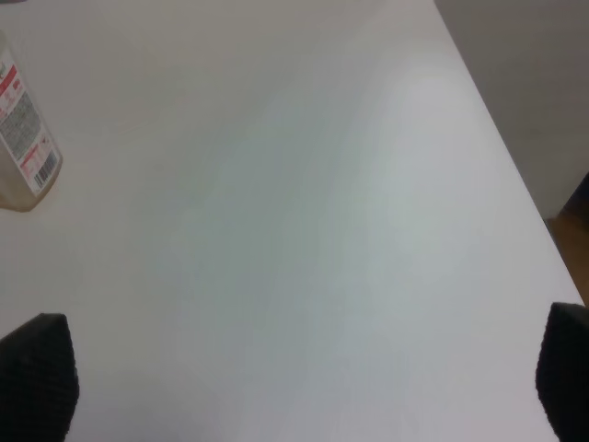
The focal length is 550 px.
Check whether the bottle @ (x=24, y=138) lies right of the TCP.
No.
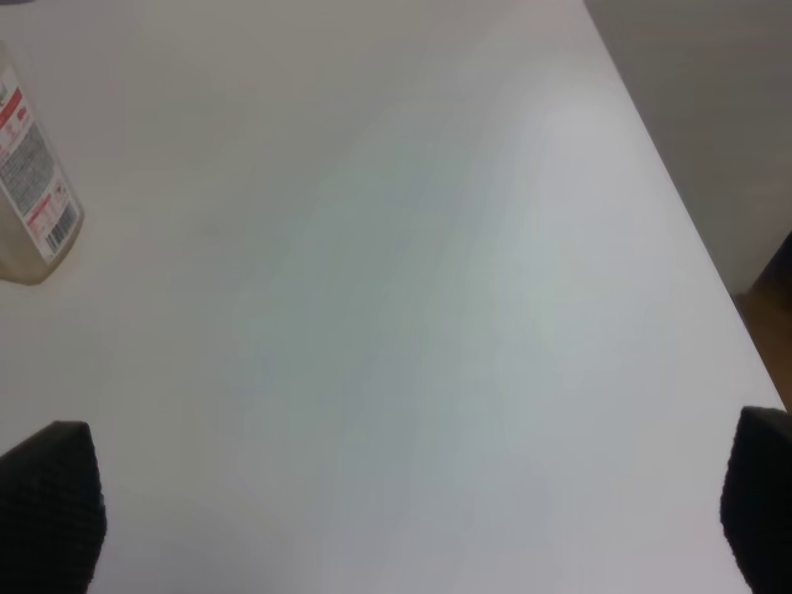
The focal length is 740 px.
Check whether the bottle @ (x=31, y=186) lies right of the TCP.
No.
